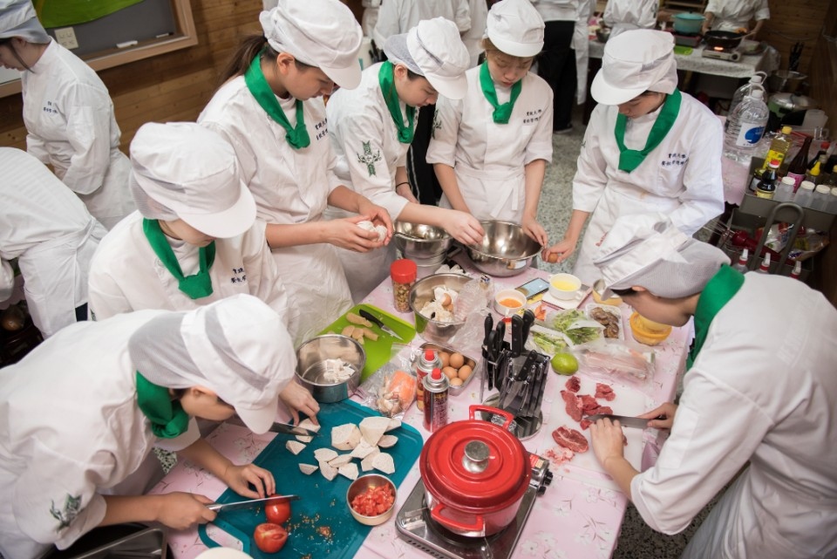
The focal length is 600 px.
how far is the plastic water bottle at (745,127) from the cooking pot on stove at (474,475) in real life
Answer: 2.15 meters
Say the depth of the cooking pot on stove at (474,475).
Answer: 1.04 meters
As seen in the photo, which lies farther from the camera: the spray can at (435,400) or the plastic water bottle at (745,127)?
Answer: the plastic water bottle
